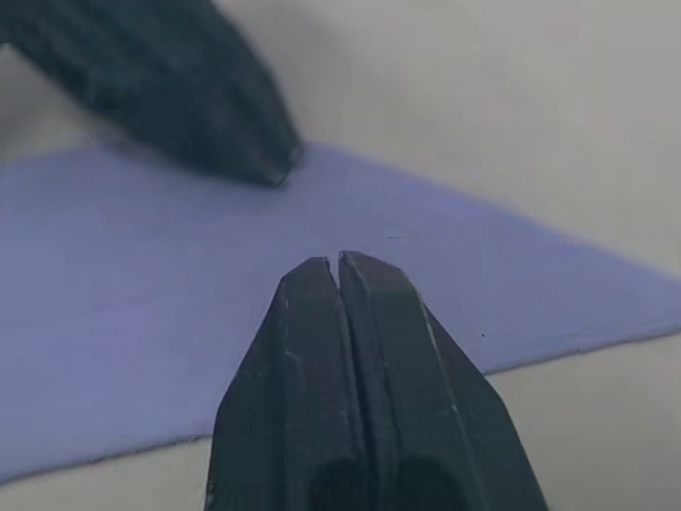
Seen from the camera, the surface at 242,494 lies at a depth of 0.058 m.
Seen from the camera, the surface at 143,452 lies at a depth of 0.095 m.
The estimated depth of the surface at 426,188 from the camera is 0.129 m.
The depth of the surface at 205,109 is 0.120 m.
The surface at 401,302 is at a depth of 0.076 m.
From the lens, the surface at 533,294 is about 0.110 m away.
In camera coordinates, the surface at 39,482 has a depth of 0.093 m.
